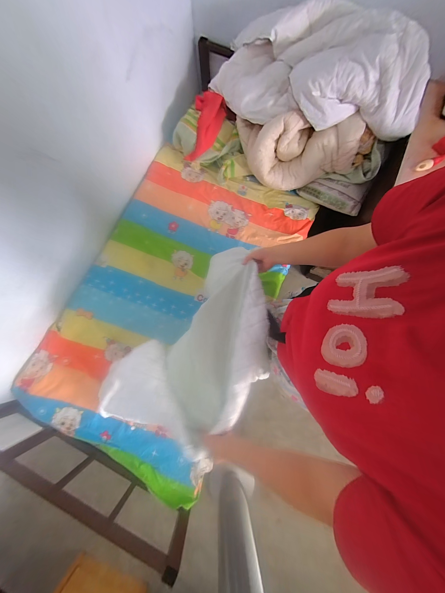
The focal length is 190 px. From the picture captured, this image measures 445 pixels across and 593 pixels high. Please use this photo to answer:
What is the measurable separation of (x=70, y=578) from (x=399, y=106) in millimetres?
2733

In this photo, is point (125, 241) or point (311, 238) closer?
point (311, 238)

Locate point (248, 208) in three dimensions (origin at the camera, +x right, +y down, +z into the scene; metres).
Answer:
(0.147, -0.494, 1.069)

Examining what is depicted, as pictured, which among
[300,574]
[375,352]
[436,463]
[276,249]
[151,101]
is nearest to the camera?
[436,463]

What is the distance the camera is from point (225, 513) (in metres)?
0.922

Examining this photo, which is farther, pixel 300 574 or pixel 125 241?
pixel 300 574

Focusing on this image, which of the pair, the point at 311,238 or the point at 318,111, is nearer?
the point at 311,238

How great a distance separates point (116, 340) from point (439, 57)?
1777 mm

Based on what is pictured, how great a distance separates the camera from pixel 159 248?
3.321 ft

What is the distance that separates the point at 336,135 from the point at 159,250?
966 mm

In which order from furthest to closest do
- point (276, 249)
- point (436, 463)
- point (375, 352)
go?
point (276, 249) → point (375, 352) → point (436, 463)

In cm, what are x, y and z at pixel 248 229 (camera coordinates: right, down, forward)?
(14.1, -36.5, 103.1)

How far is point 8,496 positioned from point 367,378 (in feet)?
7.369

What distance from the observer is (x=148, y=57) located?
2.933 feet

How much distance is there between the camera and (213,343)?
0.600 metres

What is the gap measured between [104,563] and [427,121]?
2.933 m

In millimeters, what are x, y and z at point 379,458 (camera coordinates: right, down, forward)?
(147, 152, 178)

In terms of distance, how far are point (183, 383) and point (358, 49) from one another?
1.319 meters

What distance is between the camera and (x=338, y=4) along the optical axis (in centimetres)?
74.0

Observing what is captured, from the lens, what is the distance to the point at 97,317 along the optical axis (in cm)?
90.8

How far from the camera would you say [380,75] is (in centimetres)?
68.0

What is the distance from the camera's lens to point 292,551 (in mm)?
1304

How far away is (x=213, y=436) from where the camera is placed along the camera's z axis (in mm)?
523
